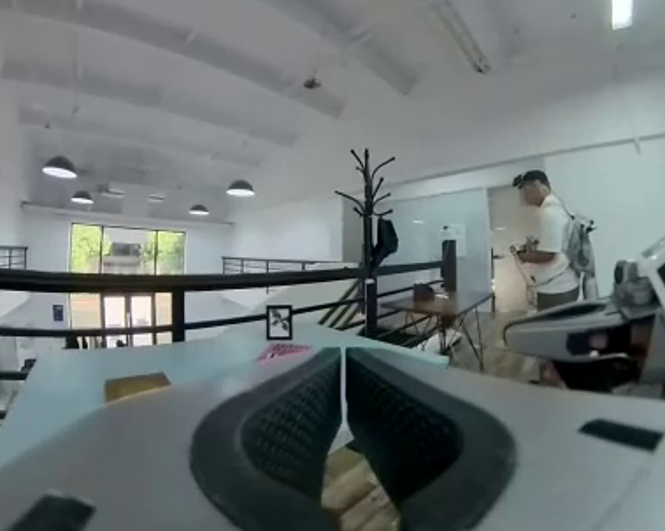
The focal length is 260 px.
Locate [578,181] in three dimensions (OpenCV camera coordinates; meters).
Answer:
(2.609, -0.771, 2.082)

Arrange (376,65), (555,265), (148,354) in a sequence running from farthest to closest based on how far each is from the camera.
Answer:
1. (376,65)
2. (555,265)
3. (148,354)

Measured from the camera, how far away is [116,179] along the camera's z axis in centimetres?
517.7

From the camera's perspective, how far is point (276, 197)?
594.8 centimetres

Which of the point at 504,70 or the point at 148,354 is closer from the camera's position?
the point at 148,354

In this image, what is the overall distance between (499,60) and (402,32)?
1332 millimetres

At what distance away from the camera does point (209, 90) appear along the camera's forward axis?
3443 mm

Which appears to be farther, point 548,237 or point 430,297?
point 430,297

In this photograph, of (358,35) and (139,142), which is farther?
(139,142)

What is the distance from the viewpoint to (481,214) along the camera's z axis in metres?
4.446

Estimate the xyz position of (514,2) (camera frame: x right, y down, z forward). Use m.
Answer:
(1.853, -2.515, 1.480)

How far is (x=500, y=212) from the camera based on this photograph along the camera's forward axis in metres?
4.270

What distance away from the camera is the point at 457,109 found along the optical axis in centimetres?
293.1

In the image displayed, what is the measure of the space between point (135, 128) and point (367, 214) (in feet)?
17.668

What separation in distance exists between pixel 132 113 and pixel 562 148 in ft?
21.367

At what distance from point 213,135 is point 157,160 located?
185.3cm

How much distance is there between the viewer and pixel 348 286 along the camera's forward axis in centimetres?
402.8

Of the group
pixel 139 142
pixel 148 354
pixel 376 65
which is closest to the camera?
pixel 148 354

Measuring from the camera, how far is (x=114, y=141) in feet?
13.376

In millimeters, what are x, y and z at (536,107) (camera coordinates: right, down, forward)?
(2377, -1721, 2225)

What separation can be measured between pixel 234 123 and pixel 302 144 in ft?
4.892

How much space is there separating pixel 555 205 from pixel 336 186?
3.670 m

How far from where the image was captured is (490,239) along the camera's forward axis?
437.4cm
